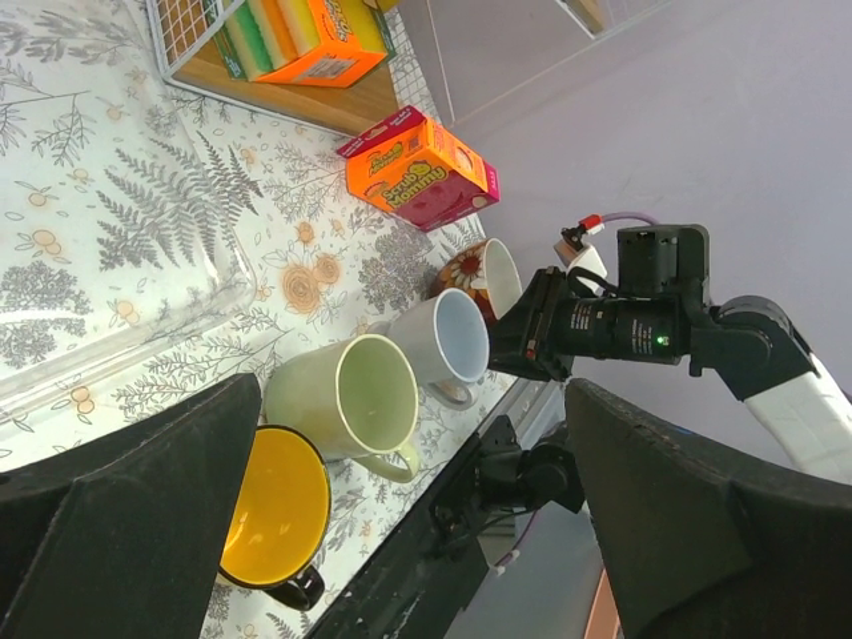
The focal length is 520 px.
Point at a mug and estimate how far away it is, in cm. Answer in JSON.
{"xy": [336, 396], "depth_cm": 34.5}
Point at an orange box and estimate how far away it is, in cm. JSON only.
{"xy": [409, 167], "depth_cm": 50.6}
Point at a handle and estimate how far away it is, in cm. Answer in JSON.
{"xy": [300, 593], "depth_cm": 30.7}
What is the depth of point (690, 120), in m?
0.61
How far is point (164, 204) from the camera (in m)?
0.37
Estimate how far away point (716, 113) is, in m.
0.60
